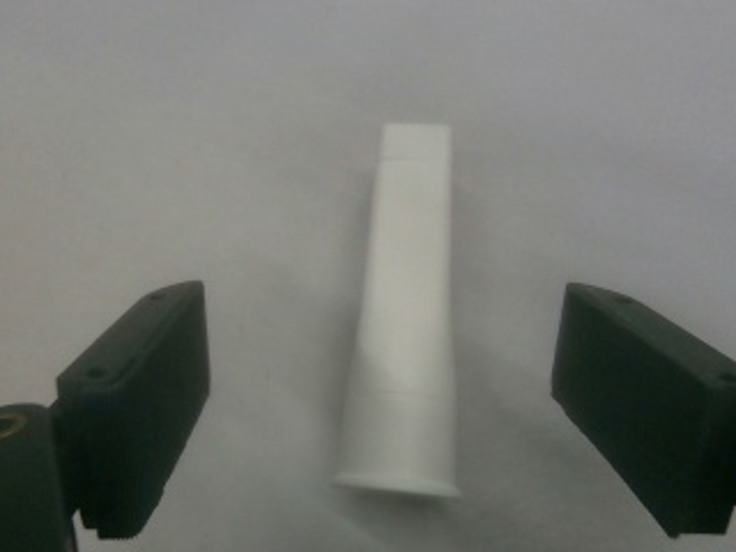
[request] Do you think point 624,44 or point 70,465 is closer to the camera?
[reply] point 70,465
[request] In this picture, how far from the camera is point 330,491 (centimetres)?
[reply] 11.6
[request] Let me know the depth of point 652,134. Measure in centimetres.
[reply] 15.1
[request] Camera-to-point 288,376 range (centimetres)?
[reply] 12.6
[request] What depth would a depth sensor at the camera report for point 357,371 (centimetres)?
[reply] 10.6
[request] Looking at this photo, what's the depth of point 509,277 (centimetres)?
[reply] 13.5
